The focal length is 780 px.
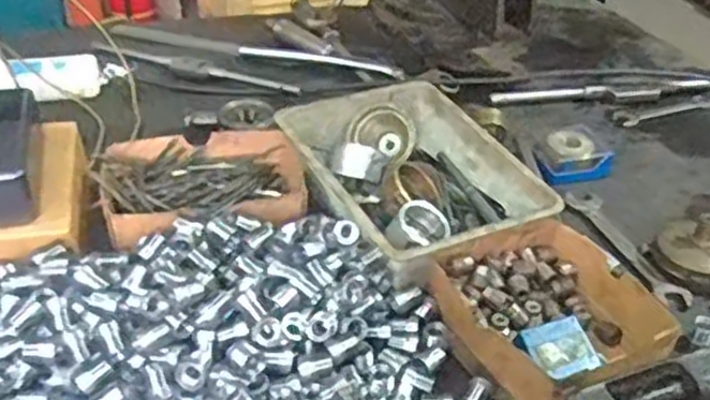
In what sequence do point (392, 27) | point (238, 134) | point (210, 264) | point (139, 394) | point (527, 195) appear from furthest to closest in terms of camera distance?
point (392, 27), point (238, 134), point (527, 195), point (210, 264), point (139, 394)

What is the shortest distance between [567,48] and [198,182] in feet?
2.077

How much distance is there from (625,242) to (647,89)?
34.2cm

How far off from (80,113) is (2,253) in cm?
27.2

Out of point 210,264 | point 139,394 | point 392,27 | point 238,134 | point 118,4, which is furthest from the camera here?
point 118,4

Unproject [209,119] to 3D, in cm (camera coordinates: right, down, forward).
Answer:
(-15.2, -8.4, 84.0)

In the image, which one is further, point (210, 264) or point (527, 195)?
point (527, 195)

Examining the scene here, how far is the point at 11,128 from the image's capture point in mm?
665

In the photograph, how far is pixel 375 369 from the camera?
565 mm

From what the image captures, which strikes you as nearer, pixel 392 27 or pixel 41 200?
pixel 41 200

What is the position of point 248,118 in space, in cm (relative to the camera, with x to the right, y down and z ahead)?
(-11.4, -8.7, 85.6)

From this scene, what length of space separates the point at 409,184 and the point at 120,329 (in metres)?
0.293

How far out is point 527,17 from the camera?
3.266 ft

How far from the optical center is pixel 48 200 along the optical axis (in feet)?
2.156

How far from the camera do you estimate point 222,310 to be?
56.5 centimetres

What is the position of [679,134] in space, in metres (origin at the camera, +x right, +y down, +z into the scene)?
(0.394, -0.080, 0.921)

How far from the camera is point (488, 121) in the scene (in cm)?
85.2

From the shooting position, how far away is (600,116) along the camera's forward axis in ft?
3.079

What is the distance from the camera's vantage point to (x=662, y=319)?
57.1cm

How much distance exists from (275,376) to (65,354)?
14.1cm

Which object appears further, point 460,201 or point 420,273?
point 460,201

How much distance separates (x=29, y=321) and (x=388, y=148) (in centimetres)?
38.8

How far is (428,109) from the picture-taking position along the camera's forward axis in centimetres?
81.5
